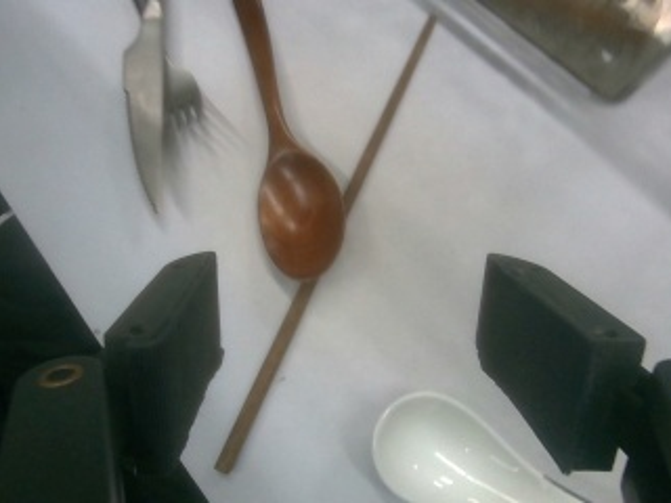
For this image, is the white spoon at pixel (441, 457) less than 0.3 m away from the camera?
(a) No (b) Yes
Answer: b
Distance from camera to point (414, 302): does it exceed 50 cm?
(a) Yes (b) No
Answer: b
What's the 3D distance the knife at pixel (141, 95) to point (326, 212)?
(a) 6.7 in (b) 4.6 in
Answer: b
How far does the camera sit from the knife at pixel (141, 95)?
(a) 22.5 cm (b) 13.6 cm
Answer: a
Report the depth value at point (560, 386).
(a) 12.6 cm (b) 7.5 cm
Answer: b
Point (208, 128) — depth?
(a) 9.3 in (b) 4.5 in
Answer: a
